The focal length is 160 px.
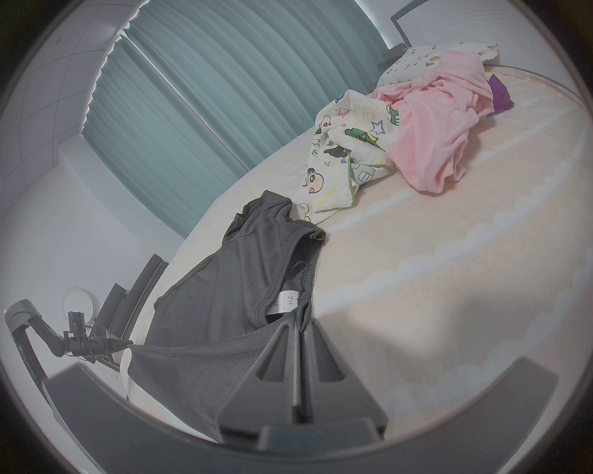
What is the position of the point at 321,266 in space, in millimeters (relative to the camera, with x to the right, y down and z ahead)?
(23, 28, 150)

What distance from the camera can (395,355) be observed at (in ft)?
0.228

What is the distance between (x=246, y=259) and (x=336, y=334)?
150 millimetres

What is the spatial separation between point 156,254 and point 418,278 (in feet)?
8.820

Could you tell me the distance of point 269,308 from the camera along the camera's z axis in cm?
12.3

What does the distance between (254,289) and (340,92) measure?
5.370 ft

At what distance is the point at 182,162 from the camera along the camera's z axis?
150.6cm

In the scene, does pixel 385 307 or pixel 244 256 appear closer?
pixel 385 307

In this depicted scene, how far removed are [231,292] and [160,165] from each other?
7.326 feet

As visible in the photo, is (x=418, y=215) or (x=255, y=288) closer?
(x=418, y=215)

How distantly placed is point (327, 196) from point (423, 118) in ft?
0.459

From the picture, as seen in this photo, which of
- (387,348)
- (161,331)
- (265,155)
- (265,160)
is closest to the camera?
(387,348)

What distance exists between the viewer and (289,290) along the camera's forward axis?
135mm

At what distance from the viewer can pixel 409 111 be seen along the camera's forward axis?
127 millimetres

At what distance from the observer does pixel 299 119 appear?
1238 mm

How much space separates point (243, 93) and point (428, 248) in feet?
5.523

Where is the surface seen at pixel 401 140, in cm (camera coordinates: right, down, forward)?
(10.9, -10.0, 13.2)

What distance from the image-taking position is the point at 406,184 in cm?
14.7

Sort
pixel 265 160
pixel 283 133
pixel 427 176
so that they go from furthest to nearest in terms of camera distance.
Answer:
pixel 283 133, pixel 265 160, pixel 427 176

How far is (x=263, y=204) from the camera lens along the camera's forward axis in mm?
345

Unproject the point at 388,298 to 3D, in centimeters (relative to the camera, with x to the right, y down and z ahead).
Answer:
(6.2, 4.2, 9.5)

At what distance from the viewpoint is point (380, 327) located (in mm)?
86

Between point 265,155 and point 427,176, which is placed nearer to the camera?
point 427,176
